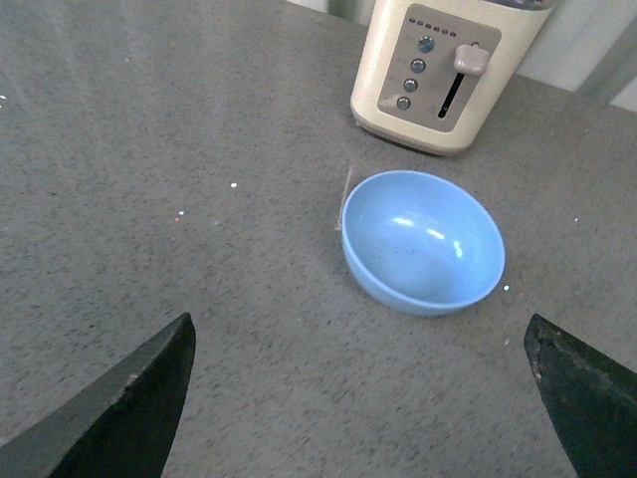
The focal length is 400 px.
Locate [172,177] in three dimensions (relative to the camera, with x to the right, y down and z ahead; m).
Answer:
(-0.141, -0.065, 0.384)

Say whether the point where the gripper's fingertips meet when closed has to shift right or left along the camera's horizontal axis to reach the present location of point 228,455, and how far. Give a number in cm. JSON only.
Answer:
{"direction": "left", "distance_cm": 6.6}

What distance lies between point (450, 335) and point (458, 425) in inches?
2.80

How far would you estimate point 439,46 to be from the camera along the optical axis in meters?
0.35

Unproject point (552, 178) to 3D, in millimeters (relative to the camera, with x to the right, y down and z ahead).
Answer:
(285, -80, 478)

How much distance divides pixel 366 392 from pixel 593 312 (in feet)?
0.77

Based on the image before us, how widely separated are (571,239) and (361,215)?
9.50 inches

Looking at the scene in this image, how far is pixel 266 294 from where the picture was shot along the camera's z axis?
0.32 metres

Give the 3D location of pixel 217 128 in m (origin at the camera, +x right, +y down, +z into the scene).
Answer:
(-0.111, -0.128, 0.439)

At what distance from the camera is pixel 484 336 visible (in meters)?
0.33

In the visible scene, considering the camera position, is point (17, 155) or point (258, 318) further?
point (17, 155)

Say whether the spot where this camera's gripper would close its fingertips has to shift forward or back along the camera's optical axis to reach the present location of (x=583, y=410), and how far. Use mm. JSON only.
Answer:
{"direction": "back", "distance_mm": 21}

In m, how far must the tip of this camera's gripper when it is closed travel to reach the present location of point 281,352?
0.21

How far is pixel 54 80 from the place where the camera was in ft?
1.47

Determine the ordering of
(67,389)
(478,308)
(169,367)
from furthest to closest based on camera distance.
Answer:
(478,308)
(67,389)
(169,367)

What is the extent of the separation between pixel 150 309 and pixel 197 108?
259 mm

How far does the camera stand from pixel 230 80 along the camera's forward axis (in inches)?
19.69

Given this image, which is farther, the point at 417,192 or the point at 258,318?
the point at 417,192

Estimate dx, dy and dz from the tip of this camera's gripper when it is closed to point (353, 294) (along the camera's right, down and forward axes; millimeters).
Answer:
(21, 20, 235)

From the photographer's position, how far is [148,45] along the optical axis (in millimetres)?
521

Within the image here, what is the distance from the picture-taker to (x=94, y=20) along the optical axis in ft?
1.76

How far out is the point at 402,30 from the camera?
1.169 feet

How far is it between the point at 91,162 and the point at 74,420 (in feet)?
1.25

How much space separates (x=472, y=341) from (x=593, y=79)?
524mm

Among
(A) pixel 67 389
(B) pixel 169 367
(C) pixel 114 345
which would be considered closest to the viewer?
(B) pixel 169 367

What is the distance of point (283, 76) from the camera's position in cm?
52.3

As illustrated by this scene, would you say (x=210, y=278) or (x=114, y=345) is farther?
(x=210, y=278)
